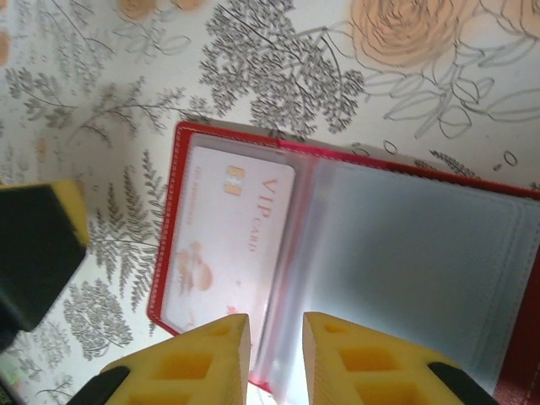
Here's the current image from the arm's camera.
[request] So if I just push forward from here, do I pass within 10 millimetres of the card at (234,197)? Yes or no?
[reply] no
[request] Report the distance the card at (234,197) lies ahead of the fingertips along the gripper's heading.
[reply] The card at (234,197): 66 millimetres.
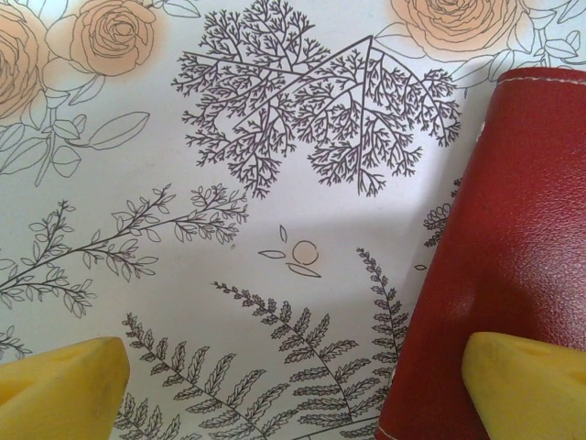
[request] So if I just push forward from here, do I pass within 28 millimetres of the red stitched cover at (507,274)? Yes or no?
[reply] no
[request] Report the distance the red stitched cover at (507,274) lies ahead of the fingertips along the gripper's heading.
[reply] The red stitched cover at (507,274): 5 millimetres.
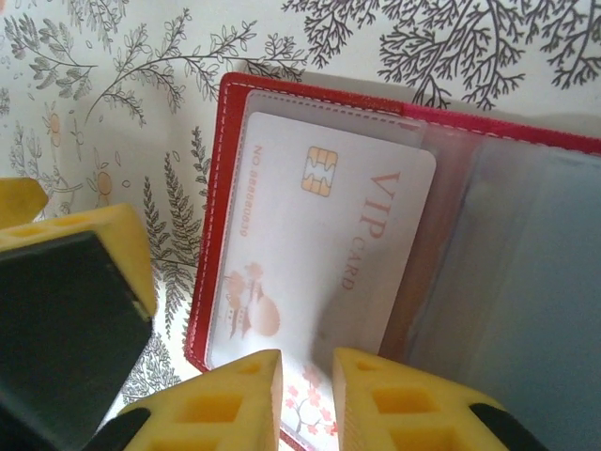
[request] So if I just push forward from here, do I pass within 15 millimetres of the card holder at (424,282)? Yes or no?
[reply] no
